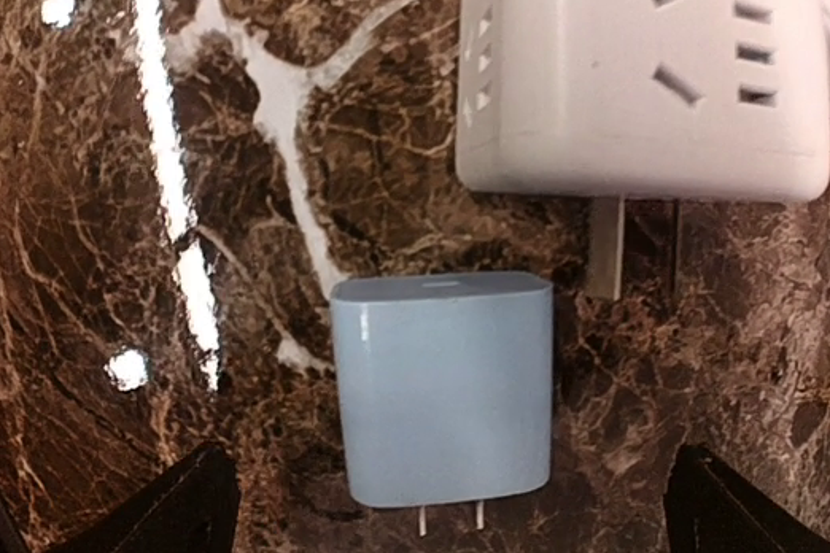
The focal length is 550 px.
Input: Which side of the white adapter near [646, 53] do I nudge, right or left, so it ends up closer to the middle of the image?
Output: Right.
Input: In standard pixel coordinates, does the white adapter have a larger x-coordinate than the light blue rectangular plug block near [444, 355]?
Output: Yes.
Input: If y increases upward from the bottom of the image, is the y of the white adapter minus the y of the light blue rectangular plug block near [444, 355] negative or positive?
Output: Positive.
